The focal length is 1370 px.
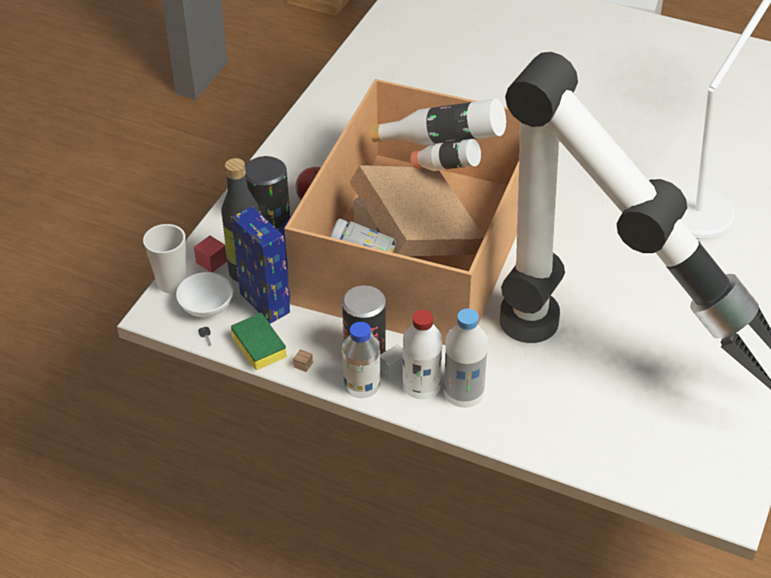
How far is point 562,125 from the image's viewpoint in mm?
1853

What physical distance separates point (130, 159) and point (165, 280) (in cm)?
125.7

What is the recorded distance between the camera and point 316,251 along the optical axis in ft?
6.939

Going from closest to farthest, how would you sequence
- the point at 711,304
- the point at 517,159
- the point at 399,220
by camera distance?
the point at 711,304
the point at 399,220
the point at 517,159

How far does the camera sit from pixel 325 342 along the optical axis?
216.8 cm

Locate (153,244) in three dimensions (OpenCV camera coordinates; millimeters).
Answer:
(-376, -71, 2219)

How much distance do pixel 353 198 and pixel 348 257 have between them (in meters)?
0.321

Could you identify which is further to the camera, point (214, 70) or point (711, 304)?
point (214, 70)

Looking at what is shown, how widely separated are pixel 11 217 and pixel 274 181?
1.215 metres

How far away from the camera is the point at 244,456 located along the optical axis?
276.2cm

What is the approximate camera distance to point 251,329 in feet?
7.058

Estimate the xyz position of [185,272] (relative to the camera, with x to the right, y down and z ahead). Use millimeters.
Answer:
(-327, -26, 2240)

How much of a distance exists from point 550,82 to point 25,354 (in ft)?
5.126

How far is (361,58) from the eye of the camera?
269.0 centimetres

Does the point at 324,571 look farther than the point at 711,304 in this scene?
Yes

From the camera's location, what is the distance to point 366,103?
2334 mm

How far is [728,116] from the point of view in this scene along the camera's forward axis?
2.557 meters

